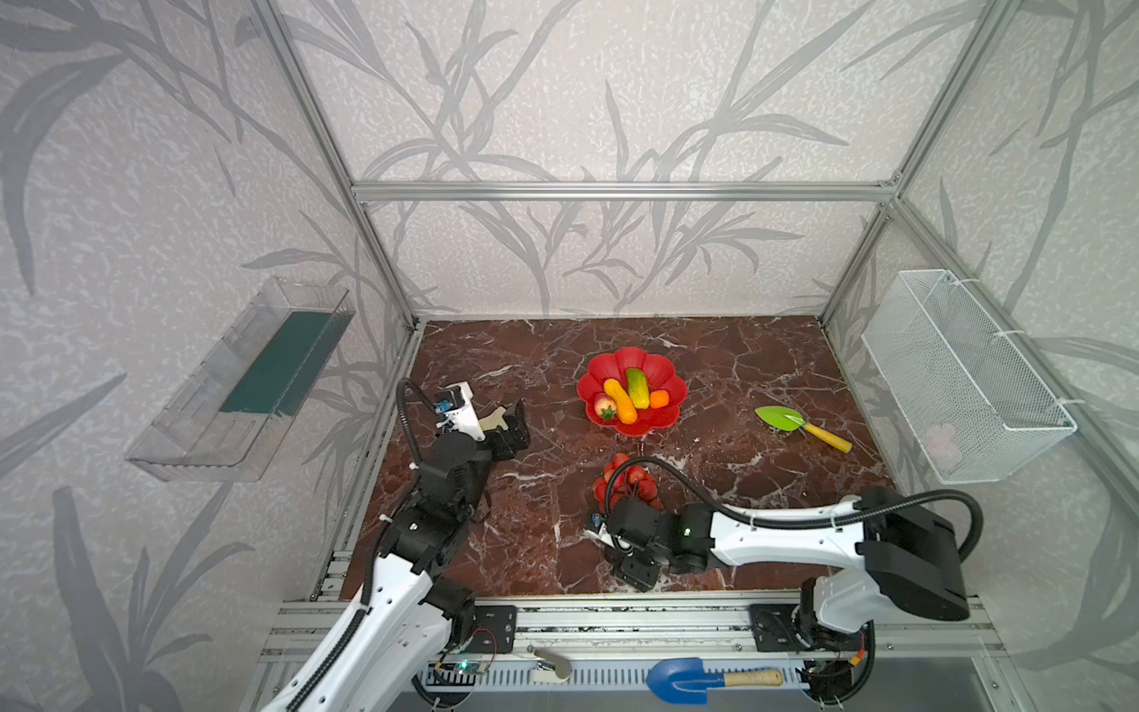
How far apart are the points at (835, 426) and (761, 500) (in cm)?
27.8
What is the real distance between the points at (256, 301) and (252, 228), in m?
0.119
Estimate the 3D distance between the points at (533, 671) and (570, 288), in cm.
85.5
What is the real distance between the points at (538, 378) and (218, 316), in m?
0.631
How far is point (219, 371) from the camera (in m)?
0.655
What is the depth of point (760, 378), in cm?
111.2
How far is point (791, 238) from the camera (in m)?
1.092
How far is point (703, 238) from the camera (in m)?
1.090
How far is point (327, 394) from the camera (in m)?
0.924
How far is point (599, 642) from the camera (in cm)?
74.7
